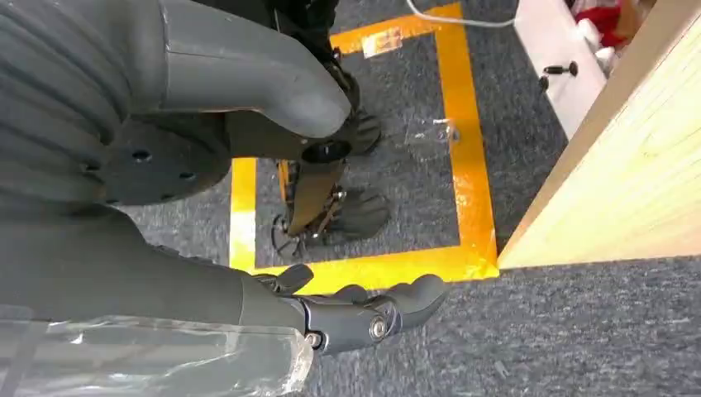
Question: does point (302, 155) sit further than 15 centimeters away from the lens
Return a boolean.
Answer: true

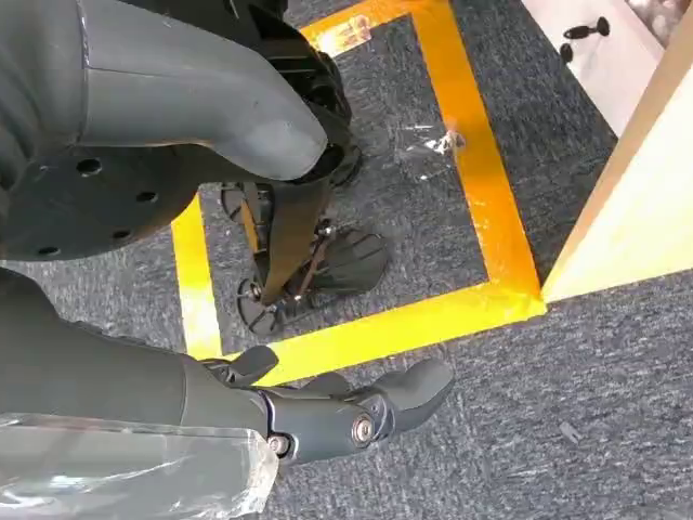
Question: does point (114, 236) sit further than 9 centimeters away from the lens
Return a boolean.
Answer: true

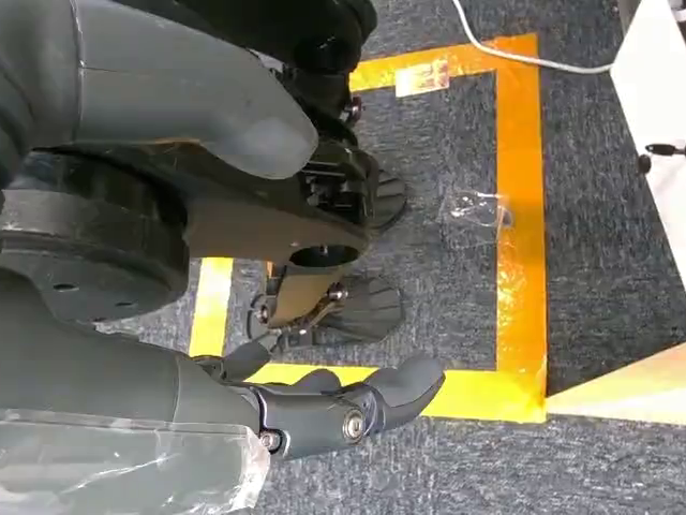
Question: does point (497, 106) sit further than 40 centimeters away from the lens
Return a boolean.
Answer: true

